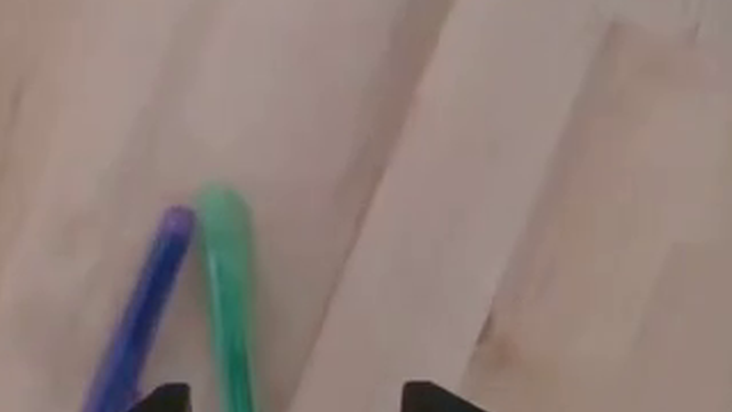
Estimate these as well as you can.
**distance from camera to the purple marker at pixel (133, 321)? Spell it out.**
two hundred seven millimetres

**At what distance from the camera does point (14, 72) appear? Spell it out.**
two hundred seven millimetres

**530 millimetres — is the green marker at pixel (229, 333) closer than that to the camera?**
yes

